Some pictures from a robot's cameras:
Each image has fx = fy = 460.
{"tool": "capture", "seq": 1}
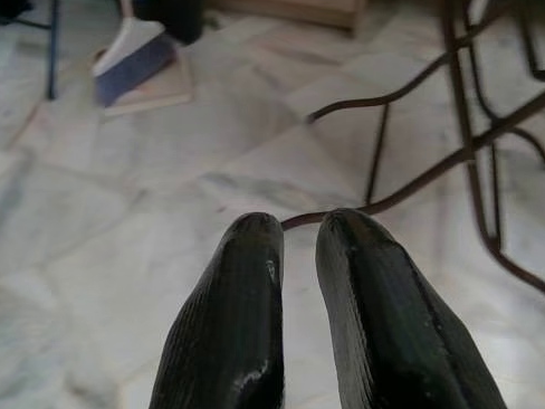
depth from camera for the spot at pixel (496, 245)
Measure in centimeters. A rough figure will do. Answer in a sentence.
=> The range from the camera to the spot at pixel (496, 245) is 80 centimeters.
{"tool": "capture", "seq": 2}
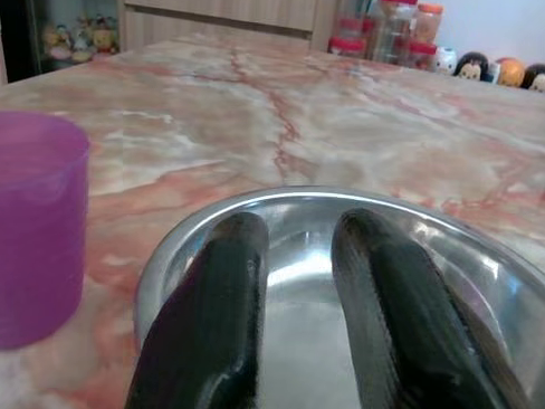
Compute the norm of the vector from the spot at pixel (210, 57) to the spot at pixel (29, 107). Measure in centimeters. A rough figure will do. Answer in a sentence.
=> Measured in 3D, the distance from the spot at pixel (210, 57) to the spot at pixel (29, 107) is 34 centimeters.
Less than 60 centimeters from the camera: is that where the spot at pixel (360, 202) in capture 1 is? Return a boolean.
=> False
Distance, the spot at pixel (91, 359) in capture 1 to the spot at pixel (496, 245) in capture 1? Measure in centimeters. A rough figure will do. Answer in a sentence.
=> Measured point to point, the spot at pixel (91, 359) in capture 1 and the spot at pixel (496, 245) in capture 1 are 75 centimeters apart.
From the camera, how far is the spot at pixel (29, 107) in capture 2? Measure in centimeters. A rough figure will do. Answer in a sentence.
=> Along the camera's viewing axis, the spot at pixel (29, 107) in capture 2 is 42 centimeters out.
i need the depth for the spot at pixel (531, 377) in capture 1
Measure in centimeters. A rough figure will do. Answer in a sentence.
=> Along the camera's viewing axis, the spot at pixel (531, 377) in capture 1 is 83 centimeters out.
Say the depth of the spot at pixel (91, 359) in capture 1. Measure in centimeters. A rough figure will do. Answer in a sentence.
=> The spot at pixel (91, 359) in capture 1 sits 81 centimeters from the camera.
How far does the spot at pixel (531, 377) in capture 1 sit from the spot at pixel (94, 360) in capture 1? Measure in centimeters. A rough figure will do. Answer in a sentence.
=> The Euclidean distance from the spot at pixel (94, 360) in capture 1 to the spot at pixel (531, 377) in capture 1 measures 79 centimeters.
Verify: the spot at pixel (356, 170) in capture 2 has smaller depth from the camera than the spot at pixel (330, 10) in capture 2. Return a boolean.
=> True
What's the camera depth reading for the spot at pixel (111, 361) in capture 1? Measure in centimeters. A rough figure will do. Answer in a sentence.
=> The camera's distance to the spot at pixel (111, 361) in capture 1 comes out to 81 centimeters.
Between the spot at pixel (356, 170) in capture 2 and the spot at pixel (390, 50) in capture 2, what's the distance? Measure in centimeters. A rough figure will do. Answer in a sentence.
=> The distance from the spot at pixel (356, 170) in capture 2 to the spot at pixel (390, 50) in capture 2 is 115 centimeters.
